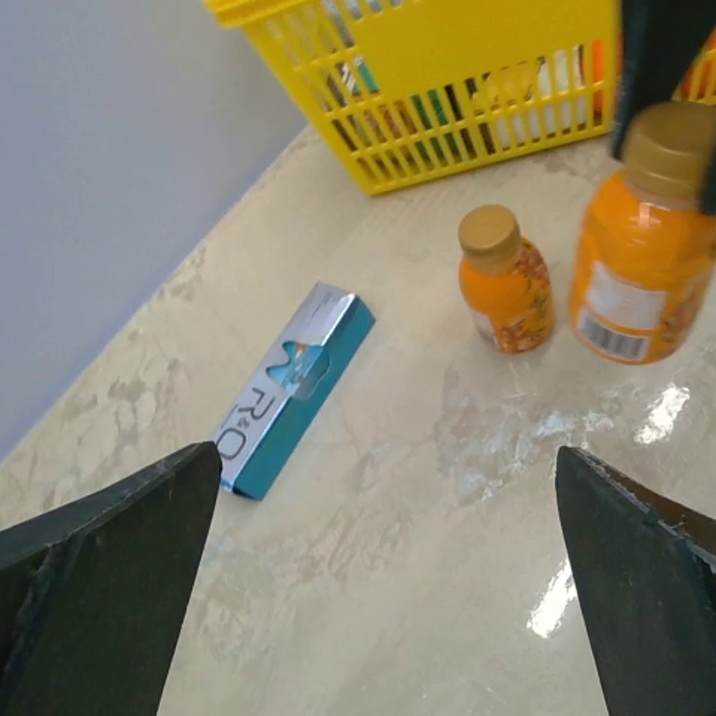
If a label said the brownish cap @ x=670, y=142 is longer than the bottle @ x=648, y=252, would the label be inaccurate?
Yes.
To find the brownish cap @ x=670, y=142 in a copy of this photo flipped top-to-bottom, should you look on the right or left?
Right.
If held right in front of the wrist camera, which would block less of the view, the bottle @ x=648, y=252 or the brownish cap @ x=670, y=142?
The brownish cap.
